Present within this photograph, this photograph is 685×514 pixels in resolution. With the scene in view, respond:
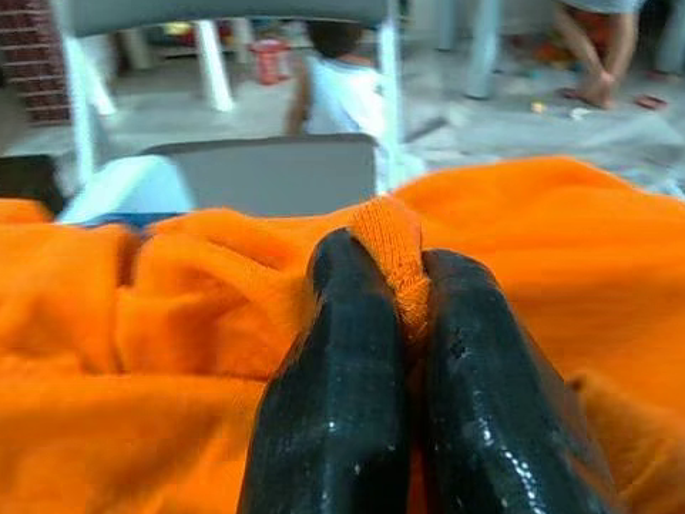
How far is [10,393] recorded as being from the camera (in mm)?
99

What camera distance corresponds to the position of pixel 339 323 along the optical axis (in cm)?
6.8

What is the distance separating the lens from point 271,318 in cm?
10.2

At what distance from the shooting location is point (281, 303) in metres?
0.100

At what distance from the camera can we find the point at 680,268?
97 millimetres

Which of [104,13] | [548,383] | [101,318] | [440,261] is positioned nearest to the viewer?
[548,383]

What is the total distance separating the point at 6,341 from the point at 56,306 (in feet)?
0.033

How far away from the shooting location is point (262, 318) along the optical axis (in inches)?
4.10

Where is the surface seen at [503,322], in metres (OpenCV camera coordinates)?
(0.019, 0.008, 0.069)

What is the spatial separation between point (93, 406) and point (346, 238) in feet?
0.166

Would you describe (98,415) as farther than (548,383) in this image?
Yes

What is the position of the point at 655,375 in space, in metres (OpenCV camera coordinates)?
(0.049, 0.019, 0.090)

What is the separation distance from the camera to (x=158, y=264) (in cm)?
11.6

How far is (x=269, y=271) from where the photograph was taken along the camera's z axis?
110 mm

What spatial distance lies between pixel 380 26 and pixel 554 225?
0.711 m

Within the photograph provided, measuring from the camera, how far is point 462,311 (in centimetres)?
7.0

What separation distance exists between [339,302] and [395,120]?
0.742 meters

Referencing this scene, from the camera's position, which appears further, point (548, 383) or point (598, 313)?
point (598, 313)

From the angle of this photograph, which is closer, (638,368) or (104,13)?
(638,368)

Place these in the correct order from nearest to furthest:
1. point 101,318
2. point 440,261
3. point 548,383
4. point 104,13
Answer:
point 548,383
point 440,261
point 101,318
point 104,13

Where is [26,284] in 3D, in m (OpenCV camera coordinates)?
(-0.063, 0.005, 0.118)

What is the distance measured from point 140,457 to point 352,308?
0.168ft

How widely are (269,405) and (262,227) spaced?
0.064 meters
